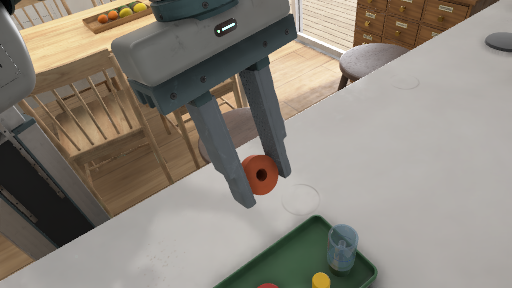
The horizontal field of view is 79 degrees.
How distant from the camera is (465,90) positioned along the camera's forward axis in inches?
28.74

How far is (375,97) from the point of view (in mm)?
753

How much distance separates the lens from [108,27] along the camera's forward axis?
1728mm

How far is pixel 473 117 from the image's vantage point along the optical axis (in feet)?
2.17

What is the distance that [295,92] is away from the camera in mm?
2378

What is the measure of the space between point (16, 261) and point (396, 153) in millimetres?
1887

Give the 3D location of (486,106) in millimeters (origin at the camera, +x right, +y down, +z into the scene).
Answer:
(506, -82, 681)

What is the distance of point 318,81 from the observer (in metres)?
2.45

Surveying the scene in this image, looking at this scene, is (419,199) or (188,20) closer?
(188,20)

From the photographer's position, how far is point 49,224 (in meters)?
0.93

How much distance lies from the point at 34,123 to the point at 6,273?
120.6 centimetres

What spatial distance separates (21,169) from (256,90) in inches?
33.13

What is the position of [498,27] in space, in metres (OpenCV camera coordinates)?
(0.723, -0.347, 0.925)

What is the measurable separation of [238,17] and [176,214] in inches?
17.36

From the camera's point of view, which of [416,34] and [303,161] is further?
[416,34]

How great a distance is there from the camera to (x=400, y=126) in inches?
26.32

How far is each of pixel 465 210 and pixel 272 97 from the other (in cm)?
43.1

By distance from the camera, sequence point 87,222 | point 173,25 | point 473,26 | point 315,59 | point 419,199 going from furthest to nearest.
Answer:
point 315,59
point 87,222
point 473,26
point 419,199
point 173,25

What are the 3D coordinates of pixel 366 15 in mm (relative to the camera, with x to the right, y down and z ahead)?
(652, -758, 1830)

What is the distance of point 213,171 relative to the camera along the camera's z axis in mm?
640

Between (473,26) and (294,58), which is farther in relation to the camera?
(294,58)

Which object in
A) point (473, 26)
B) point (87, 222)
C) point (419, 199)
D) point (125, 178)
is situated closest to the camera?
point (419, 199)

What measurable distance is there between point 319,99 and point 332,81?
10.12 inches
